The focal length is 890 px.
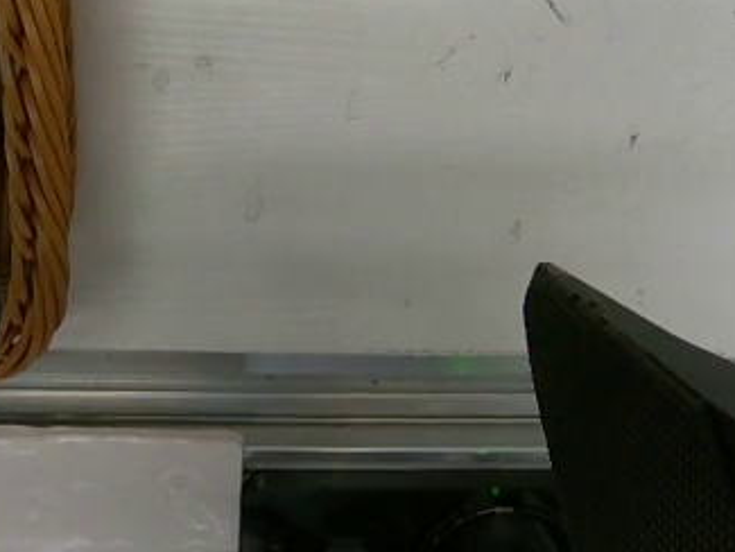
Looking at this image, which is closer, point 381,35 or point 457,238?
point 381,35

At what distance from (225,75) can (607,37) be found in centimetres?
12.7

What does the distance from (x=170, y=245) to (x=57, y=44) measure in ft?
0.331

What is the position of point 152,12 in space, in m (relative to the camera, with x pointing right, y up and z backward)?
(-0.068, 0.084, -0.271)

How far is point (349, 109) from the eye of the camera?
0.959 ft

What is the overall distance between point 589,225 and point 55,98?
7.45 inches

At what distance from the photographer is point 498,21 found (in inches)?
11.25

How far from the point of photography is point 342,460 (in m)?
0.348

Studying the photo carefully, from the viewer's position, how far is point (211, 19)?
274 mm

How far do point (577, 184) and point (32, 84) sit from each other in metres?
0.186

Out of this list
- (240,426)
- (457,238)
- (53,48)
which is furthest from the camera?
(240,426)

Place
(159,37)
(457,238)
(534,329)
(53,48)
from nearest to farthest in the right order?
1. (534,329)
2. (53,48)
3. (159,37)
4. (457,238)

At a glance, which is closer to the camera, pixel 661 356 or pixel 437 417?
pixel 661 356

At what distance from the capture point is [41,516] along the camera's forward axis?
1.110 feet

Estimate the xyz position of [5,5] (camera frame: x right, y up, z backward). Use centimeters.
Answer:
(-9.0, 6.7, -20.9)

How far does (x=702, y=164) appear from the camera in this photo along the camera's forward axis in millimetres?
315

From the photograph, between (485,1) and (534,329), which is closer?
(534,329)

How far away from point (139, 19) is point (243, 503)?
187mm

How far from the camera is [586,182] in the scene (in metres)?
0.313

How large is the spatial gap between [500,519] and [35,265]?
195mm

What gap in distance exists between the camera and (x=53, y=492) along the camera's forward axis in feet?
1.097

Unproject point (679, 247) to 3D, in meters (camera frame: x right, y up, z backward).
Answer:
(0.112, 0.011, -0.328)

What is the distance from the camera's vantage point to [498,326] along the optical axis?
1.094 ft
